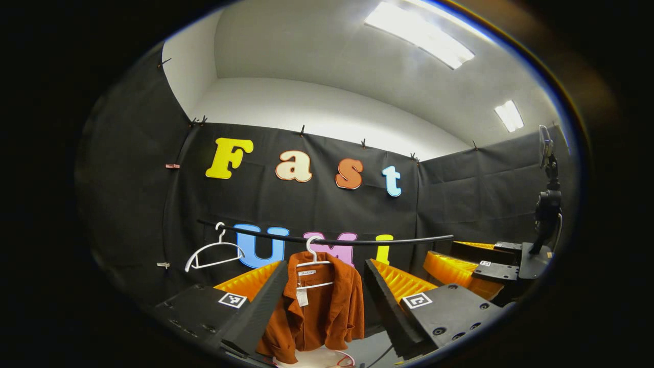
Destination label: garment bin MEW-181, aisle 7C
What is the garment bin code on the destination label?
MEW-181
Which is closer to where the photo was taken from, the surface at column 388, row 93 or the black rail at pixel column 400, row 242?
the black rail at pixel column 400, row 242
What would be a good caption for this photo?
A fisheye view from a gripper facing a garment on a rod, with big letters on a dark backdrop behind it.
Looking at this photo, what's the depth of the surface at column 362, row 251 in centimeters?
96.7 centimetres
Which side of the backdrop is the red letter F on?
The letter F is yellow, not red, and it is on the left side of the backdrop.
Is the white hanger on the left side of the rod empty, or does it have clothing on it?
The hanger on the left is empty.
